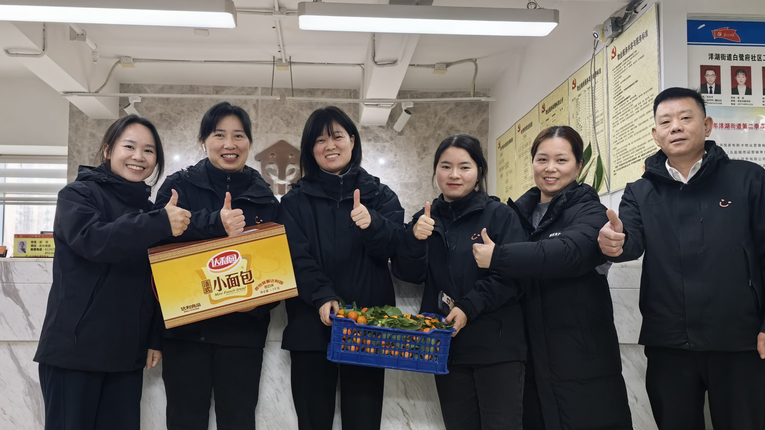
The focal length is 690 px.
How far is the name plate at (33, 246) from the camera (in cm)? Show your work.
Edge pixels: (12, 245), (54, 245)
Real size ≈ 16.7 cm
Apparent size = 54 - 12 = 42 px
Depth = focal length × real size / apparent size = 690 × 16.7 / 42 = 274.4 cm
